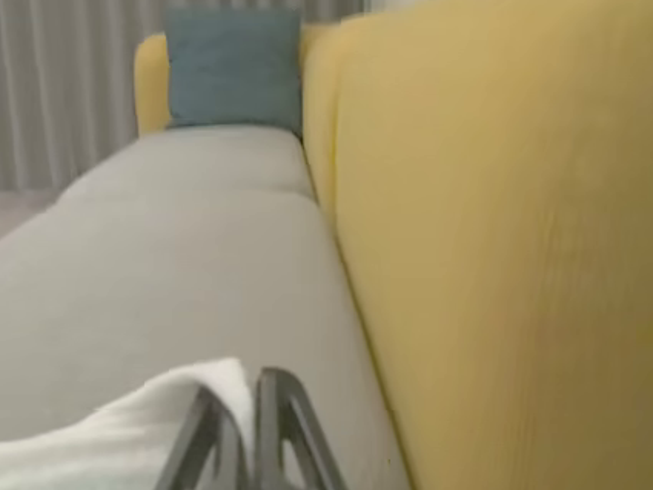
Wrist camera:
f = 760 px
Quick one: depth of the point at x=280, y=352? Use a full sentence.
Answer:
The distance from the camera to the point at x=280, y=352 is 68.3 cm.
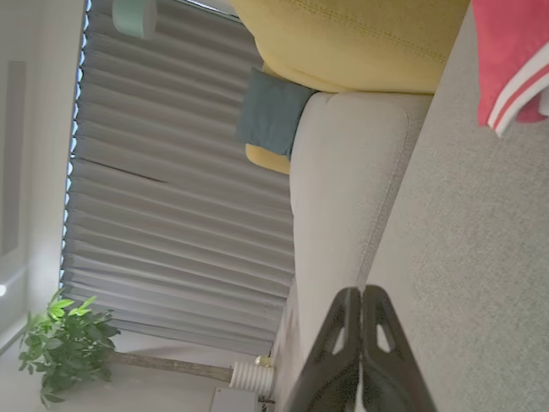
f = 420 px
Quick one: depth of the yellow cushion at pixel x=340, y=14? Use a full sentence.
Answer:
The distance from the camera to the yellow cushion at pixel x=340, y=14 is 51.0 cm.
